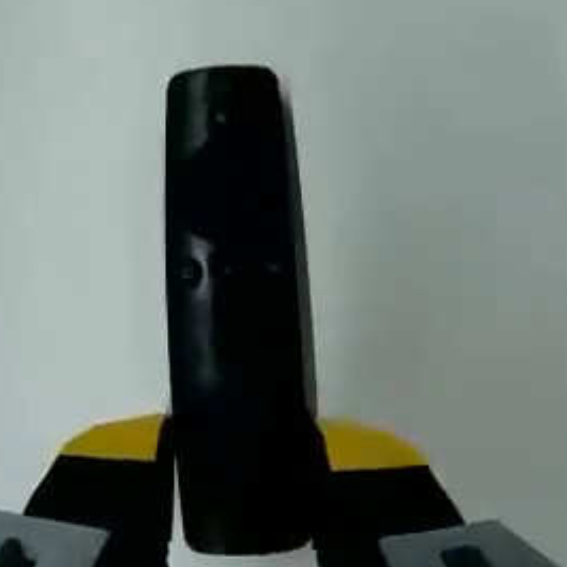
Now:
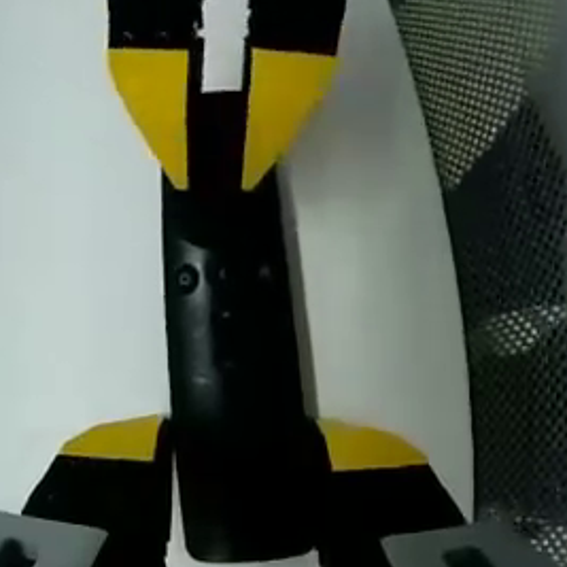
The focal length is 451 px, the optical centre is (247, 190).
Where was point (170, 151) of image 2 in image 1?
moved
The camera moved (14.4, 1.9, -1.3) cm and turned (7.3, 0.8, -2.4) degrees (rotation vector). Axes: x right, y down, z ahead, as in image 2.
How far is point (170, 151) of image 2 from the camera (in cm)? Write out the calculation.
Same point in image 1: it moved, so can't triangulate
Estimated depth ≈ 13.3 cm
